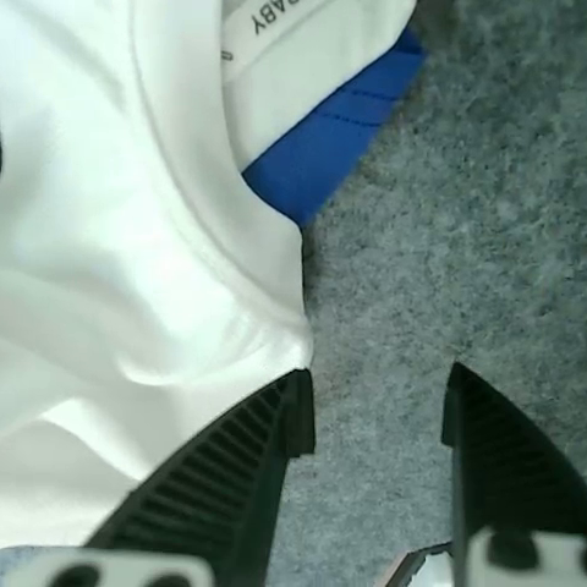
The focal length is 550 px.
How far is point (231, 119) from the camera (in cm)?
12.6
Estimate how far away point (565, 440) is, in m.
0.220
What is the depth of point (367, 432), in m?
0.204
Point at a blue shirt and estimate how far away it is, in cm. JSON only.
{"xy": [336, 135], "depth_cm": 13.1}
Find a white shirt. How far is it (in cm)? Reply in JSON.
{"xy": [91, 243], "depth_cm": 12.4}
